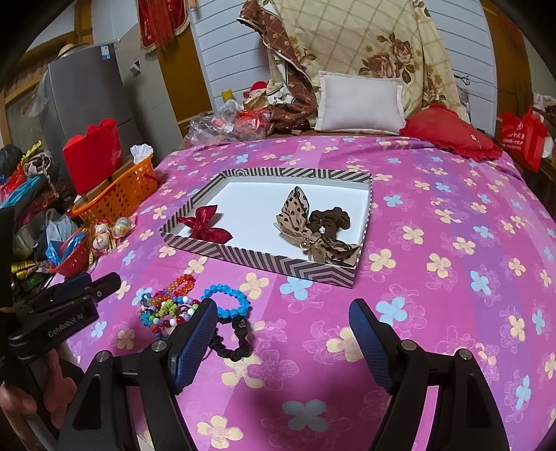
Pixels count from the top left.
Guess how far the striped tray @ (278, 266) is from the lens. (in centimeters)
Answer:
25.7 centimetres
what's the real distance the striped tray @ (278, 266) to the leopard-print bow @ (306, 232)
(in centimeters)
Answer:
6.2 centimetres
Quick one: the brown scrunchie @ (330, 220) or the red bow @ (205, 227), which is farther out from the camera?
Answer:
the red bow
i need the depth for the surface at (221, 203)
(in centimeters)
Answer:
43.1 centimetres
Estimate how far from the lens the leopard-print bow @ (306, 232) is. (in centimeters)
Answer:
28.3 centimetres
At what distance from the camera does the surface at (246, 423) appear (centimeters)?
Answer:
14.6 centimetres
Measure how much further back the surface at (143, 281) is relative to the surface at (160, 298). (in centimeters)
Answer:
4.4 centimetres
